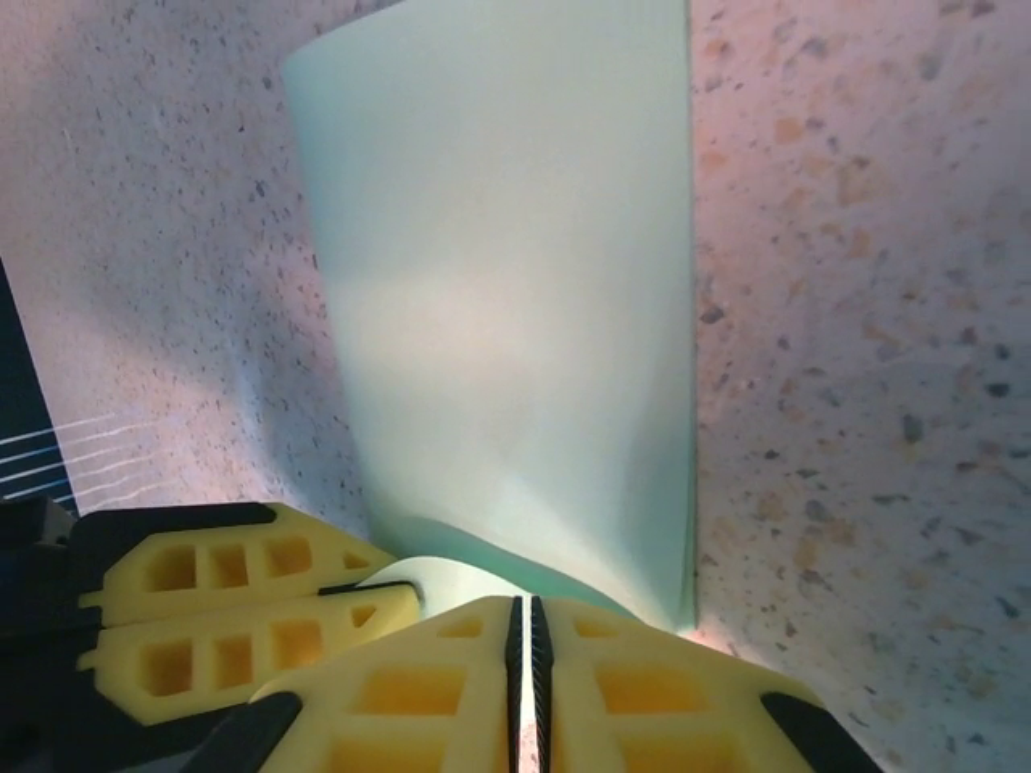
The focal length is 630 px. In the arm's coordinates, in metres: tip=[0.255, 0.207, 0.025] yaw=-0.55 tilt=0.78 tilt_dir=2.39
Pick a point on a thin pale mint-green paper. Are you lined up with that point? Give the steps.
Thin pale mint-green paper: at (495, 145)
Going straight down, the gripper lands at: (611, 568)
Gap right in the picture ≈ -0.024 m
Gap up in the picture ≈ 0.068 m
Picture right, in the arm's axes = (cos(yaw), sin(yaw)) = (cos(-0.55), sin(-0.55)) = (0.853, -0.523)
Picture up, in the arm's axes = (-sin(yaw), cos(yaw)) = (0.523, 0.853)
Move = gap right × picture right + gap up × picture up = -0.024 × (0.853, -0.523) + 0.068 × (0.523, 0.853) = (0.015, 0.071) m
New position = tip + move = (0.255, 0.207) + (0.015, 0.071) = (0.270, 0.278) m
Distance to move = √(0.015² + 0.071²) = 0.073 m
Lined up (within 0.02 m)? 0.073 ≥ 0.02, so no
